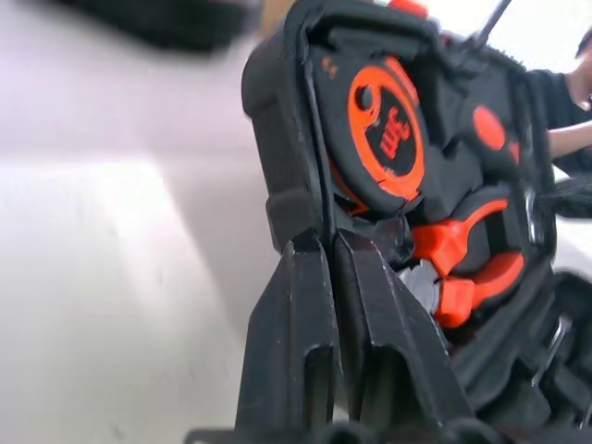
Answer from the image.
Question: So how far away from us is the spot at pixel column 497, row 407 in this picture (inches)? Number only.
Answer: 5.7

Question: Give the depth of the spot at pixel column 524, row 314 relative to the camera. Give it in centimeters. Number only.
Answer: 17.3

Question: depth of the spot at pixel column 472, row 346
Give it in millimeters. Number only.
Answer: 146

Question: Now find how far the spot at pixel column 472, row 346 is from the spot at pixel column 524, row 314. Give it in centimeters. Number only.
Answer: 4.7

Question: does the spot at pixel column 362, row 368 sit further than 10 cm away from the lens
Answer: Nope.

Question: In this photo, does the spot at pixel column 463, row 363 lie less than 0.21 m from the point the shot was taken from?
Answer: Yep.

